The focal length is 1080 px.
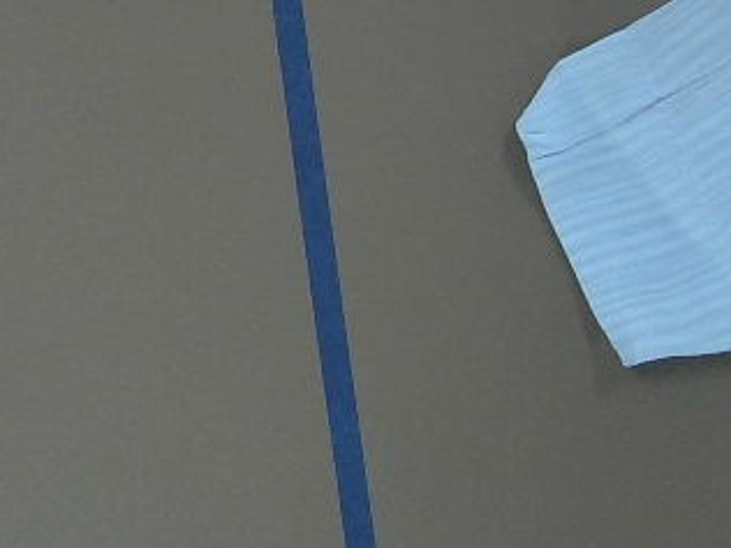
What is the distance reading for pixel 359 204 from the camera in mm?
362

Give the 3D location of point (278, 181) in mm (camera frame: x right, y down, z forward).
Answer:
(-29, -31, 360)

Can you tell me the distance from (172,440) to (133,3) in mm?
147

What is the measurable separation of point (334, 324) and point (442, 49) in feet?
0.327

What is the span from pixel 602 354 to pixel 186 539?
154 millimetres

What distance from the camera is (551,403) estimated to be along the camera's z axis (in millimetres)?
374

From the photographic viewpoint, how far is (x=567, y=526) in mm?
377

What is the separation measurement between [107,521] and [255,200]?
0.119 meters

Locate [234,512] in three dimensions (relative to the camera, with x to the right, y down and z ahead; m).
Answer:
(-0.044, 0.080, 0.366)

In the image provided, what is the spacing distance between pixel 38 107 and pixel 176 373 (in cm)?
10.1

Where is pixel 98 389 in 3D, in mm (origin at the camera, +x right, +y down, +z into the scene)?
(-90, 39, 359)

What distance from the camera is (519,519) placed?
0.375 metres

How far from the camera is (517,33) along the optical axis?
0.363 m

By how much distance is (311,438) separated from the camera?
0.366m

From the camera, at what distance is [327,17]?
14.04 inches

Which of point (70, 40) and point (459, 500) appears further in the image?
point (459, 500)

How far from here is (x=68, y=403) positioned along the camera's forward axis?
35.9 cm

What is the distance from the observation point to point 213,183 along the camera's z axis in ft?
1.173

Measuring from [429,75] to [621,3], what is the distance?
6.9cm
